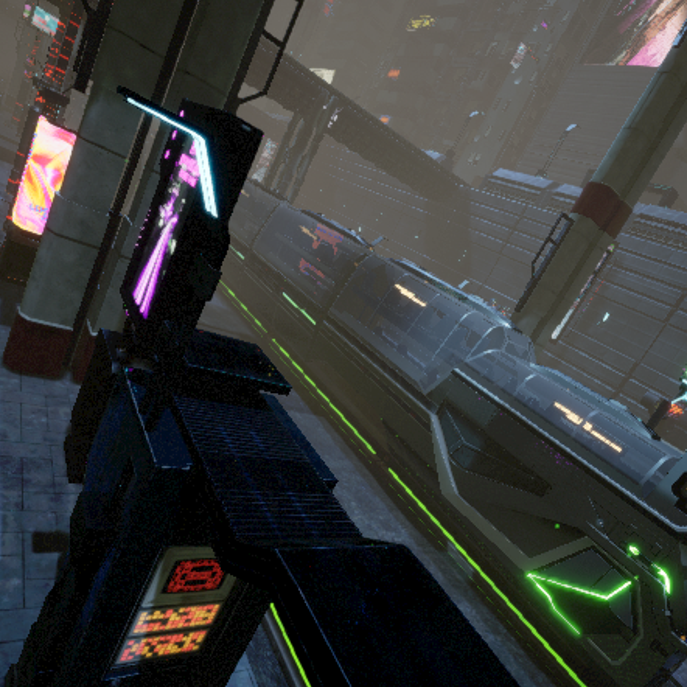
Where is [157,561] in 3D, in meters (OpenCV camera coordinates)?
(-1.58, 1.86, 4.11)

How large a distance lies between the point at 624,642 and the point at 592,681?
157 cm

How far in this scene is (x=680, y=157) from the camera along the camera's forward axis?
141 ft

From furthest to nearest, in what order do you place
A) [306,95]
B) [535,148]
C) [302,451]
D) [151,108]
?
[535,148]
[306,95]
[302,451]
[151,108]

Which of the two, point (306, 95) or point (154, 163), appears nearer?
point (154, 163)

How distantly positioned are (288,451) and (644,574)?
852 cm

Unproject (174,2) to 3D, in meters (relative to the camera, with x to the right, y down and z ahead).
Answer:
(-2.85, -5.71, 8.64)

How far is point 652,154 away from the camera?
1673 cm

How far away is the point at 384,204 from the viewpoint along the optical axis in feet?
152

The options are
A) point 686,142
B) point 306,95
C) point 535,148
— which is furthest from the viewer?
point 535,148

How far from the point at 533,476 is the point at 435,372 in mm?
6055

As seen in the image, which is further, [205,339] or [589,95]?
[589,95]

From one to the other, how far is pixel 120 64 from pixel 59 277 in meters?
3.93

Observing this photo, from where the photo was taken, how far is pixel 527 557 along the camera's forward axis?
11407mm

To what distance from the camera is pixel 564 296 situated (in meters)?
17.8

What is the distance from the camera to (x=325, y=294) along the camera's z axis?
75.2 feet

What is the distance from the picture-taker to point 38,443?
8317mm

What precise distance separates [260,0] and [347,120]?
2512 centimetres

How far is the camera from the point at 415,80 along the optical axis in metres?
63.3

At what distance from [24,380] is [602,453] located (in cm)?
1301

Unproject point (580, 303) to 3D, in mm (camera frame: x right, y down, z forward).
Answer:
(13904, -2221, 29509)

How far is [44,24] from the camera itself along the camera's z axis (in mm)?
39844

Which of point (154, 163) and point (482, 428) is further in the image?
point (482, 428)
